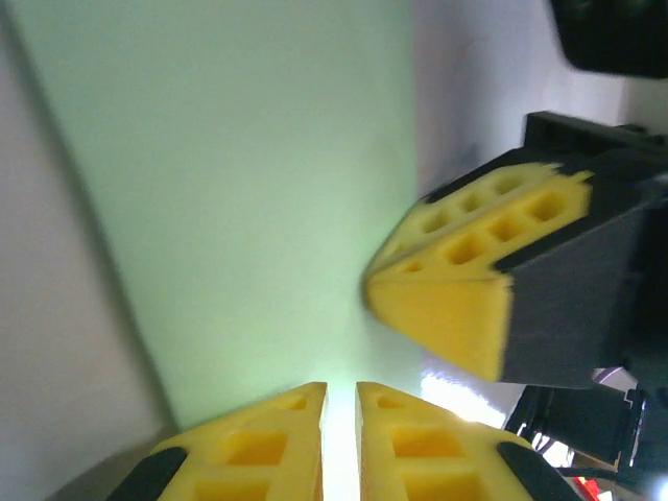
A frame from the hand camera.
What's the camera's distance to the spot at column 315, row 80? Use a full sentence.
Relative to the camera, the spot at column 315, row 80 sits at a depth of 9.2 centimetres.

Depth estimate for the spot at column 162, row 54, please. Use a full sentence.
Along the camera's viewing axis, the spot at column 162, row 54 is 6.5 centimetres out.

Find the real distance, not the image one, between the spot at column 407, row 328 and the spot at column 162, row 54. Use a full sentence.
The direct distance between the spot at column 407, row 328 and the spot at column 162, row 54 works out to 8.8 centimetres.

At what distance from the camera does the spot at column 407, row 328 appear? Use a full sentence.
Along the camera's viewing axis, the spot at column 407, row 328 is 11.5 centimetres out.

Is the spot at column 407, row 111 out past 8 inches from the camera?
no

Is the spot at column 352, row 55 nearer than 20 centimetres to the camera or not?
yes

